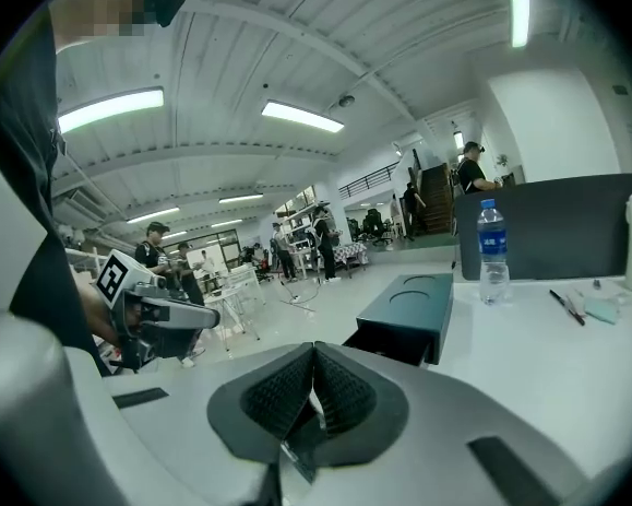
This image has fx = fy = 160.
(1) How far does the camera sit from the spot at 191,153?
1. 411cm
2. 187cm
3. 609cm
4. 278cm
Solution: 2
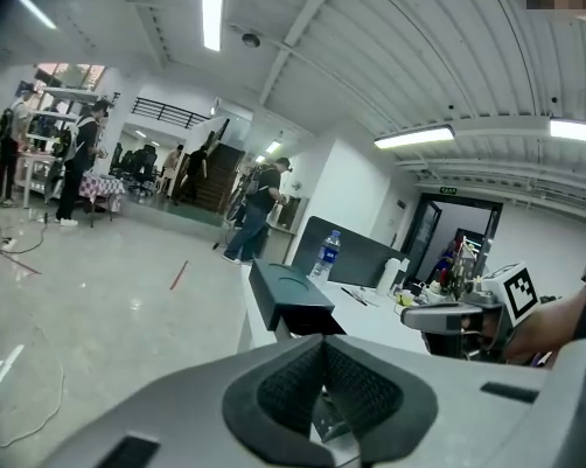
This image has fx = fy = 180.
(2) How far does the camera sit from the spot at 336,222?
1. 929cm
2. 528cm
3. 300cm
Solution: 3
